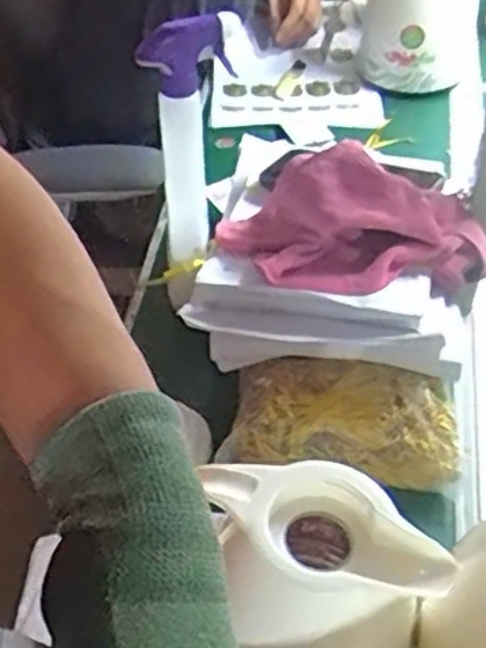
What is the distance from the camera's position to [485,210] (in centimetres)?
79.7

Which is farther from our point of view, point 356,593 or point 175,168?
point 175,168

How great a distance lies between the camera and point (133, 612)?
0.24 meters

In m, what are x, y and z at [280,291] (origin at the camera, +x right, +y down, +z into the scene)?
(0.031, -0.026, 0.692)

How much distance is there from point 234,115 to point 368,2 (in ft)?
0.78

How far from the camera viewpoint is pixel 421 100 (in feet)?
3.71

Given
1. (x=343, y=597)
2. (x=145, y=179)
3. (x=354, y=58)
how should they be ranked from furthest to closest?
(x=354, y=58)
(x=145, y=179)
(x=343, y=597)

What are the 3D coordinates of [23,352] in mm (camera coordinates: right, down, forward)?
(-83, 11, 309)

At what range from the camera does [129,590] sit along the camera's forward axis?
0.783ft

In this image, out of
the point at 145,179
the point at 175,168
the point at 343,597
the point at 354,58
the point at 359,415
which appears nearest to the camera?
the point at 343,597

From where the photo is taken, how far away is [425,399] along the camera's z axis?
0.71 m

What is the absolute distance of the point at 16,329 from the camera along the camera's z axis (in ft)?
1.03

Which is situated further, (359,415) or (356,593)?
(359,415)

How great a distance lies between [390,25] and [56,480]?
102.7cm

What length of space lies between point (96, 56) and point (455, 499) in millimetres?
891

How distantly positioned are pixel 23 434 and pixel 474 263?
21.08 inches

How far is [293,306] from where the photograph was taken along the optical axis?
0.70 m

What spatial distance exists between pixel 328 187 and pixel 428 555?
34.0 cm

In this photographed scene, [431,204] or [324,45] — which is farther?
[324,45]

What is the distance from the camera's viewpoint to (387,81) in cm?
114.1

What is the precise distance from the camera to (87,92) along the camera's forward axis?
1.29 metres

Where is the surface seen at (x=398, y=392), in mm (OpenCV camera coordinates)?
(131, 59, 704)

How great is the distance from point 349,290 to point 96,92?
73.8cm
